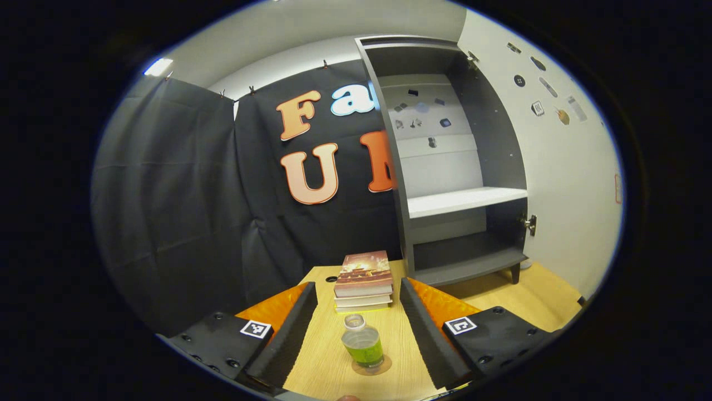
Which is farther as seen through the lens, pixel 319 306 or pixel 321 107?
pixel 321 107

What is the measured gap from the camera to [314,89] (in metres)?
0.848

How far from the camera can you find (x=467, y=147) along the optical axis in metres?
0.583

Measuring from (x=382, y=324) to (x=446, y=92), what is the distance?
1038mm

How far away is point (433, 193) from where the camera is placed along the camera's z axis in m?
0.630

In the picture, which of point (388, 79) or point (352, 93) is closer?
point (388, 79)

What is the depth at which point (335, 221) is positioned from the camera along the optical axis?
2.836ft

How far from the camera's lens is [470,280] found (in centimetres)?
48.5

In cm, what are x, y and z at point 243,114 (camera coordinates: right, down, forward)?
(-74.7, -66.0, 87.2)

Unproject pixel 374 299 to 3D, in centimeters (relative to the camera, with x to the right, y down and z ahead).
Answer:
(5.8, 34.6, 47.4)

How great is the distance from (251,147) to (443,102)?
104.8 centimetres

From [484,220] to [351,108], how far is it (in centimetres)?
87.7

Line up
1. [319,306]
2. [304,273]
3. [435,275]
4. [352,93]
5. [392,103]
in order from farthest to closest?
[304,273] > [352,93] > [392,103] > [319,306] > [435,275]

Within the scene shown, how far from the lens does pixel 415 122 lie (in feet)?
2.028

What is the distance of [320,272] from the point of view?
83.2cm

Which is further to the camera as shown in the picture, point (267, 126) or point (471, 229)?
point (267, 126)

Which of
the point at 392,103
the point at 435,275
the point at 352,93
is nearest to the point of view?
the point at 435,275

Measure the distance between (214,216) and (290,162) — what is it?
518 mm

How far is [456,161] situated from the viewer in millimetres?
600

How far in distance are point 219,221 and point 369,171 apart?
0.806 metres

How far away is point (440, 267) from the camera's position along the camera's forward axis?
0.432 meters

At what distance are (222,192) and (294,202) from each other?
0.420 meters

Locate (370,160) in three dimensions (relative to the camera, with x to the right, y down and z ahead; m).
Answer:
(0.069, -0.223, 0.815)
